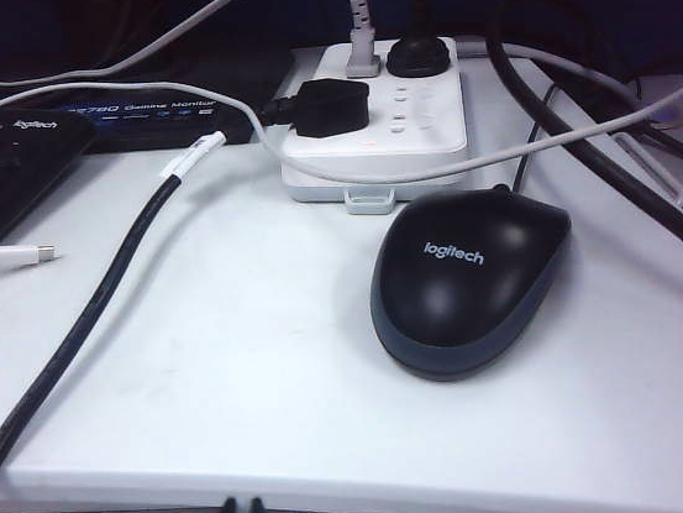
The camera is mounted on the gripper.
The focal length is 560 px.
> From the camera's view, the space between the small white plug at (20, 252) and the black mouse at (467, 283) lies on which side of the black mouse at (467, 283), left or right?
left
> Want the small white plug at (20, 252) farther from the image centre? Push it from which side, right or left?
right
> Turn this picture through a full turn: is the black mouse at (467, 283) then on the right or left of it?
right
